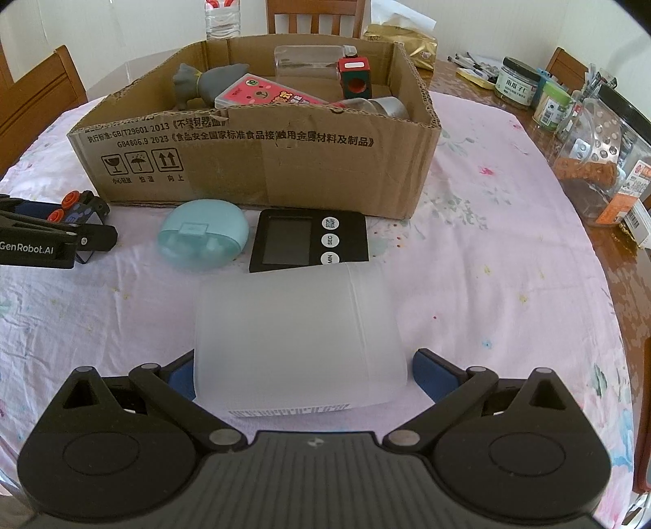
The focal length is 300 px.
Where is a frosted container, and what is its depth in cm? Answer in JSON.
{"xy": [297, 338], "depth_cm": 11.6}
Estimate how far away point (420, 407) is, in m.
0.137
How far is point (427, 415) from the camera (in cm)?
6.4
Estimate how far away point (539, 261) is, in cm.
18.9
